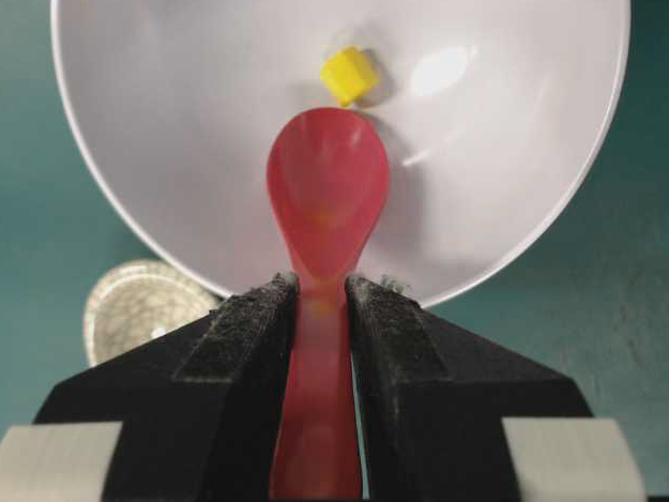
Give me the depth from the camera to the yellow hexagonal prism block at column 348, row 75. 21.1 cm
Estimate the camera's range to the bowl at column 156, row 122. 21.1 cm
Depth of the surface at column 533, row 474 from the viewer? 7.3 cm
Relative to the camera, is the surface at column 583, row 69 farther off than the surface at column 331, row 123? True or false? false
